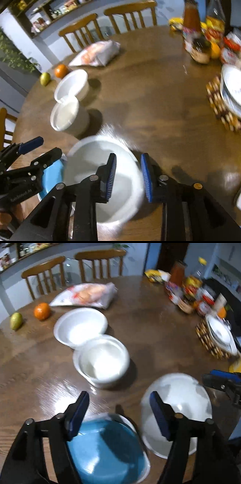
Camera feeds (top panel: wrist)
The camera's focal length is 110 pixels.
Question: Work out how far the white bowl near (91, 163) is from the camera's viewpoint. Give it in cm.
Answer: 19.2 cm

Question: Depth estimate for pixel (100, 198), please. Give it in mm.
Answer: 64 mm

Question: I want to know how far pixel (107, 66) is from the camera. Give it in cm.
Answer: 35.1 cm

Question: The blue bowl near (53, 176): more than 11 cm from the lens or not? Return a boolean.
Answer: true

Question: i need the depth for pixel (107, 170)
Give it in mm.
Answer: 90 mm

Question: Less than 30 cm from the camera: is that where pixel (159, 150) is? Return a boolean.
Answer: true

